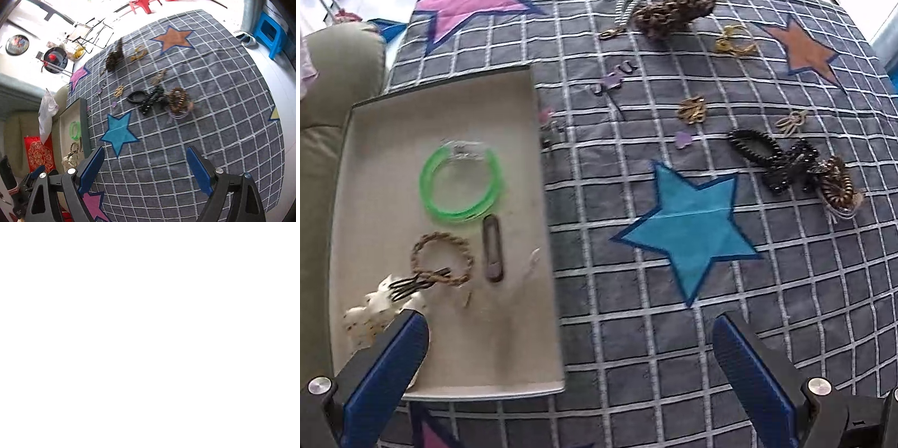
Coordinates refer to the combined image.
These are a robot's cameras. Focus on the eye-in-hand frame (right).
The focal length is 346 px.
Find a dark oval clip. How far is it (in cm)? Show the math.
Pixel: (492, 249)
Edge pixels: (491, 214), (494, 283)
Span in pixels = √((494 - 491)² + (283 - 214)²) = 69 px
Actual span ≈ 6.1 cm
Depth = focal length × actual span / span in pixels = 346 × 6.1 / 69 = 30.6 cm
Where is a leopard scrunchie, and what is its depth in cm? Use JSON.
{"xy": [678, 8], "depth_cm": 33.1}
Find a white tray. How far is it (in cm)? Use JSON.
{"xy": [505, 368], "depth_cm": 25.7}
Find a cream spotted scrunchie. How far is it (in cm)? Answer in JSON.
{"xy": [371, 312], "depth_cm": 23.4}
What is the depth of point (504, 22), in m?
0.391
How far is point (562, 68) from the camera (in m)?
0.357
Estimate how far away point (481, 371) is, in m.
0.256
